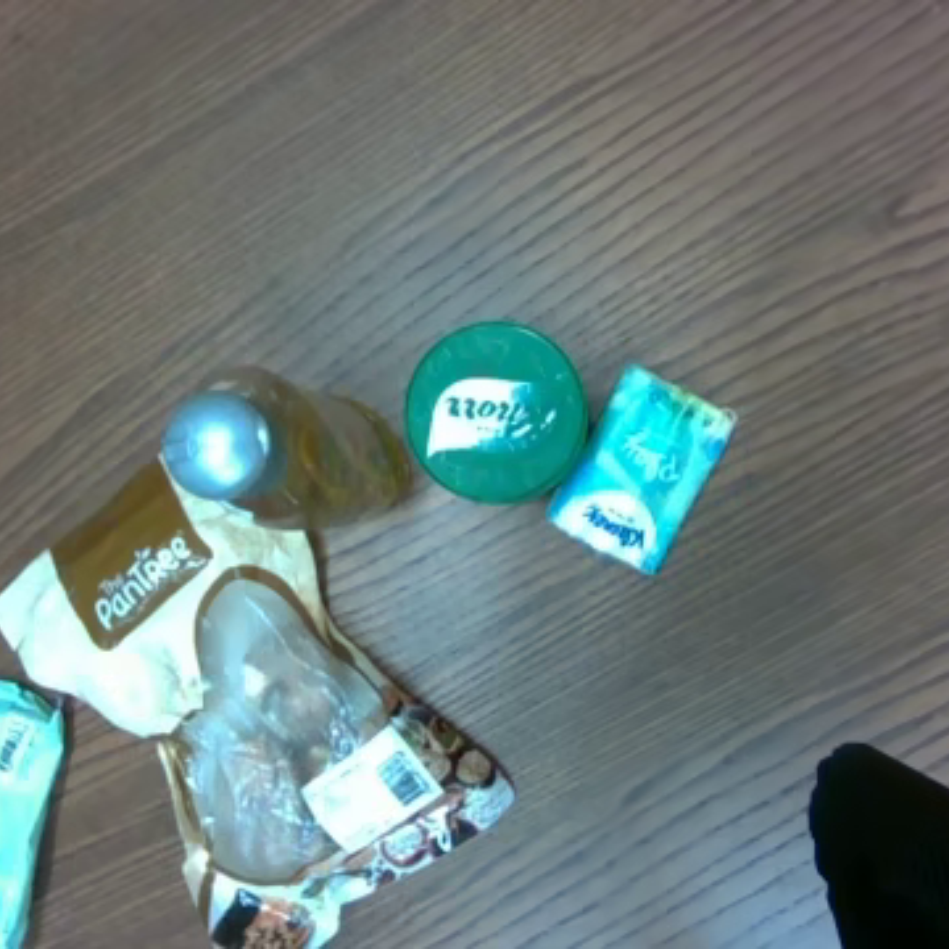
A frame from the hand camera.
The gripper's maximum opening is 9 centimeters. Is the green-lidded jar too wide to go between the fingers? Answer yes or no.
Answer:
no
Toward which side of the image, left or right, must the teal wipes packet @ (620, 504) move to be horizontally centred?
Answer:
left
